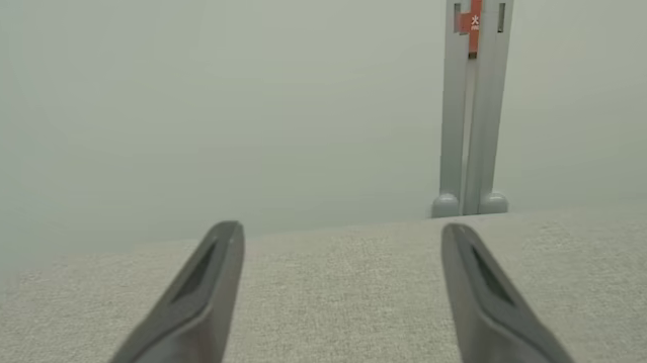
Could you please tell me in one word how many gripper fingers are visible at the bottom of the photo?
Two
please estimate depth for the grey post at (459, 121)
Measure in cm. Digits only.
68.4
Estimate how far the spot at pixel (88, 303) lies from the grey post at (459, 121) in the physical scene. Measure in cm. Digits only.
51.9
How far away does the spot at pixel (423, 153) sit from the point where this was shot? Measure in cm. Digits only.
70.2
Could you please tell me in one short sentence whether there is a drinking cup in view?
No, there is no drinking cup in view.
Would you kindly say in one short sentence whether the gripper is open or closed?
The gripper is open.
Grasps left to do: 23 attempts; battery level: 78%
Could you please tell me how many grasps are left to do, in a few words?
23 attempts
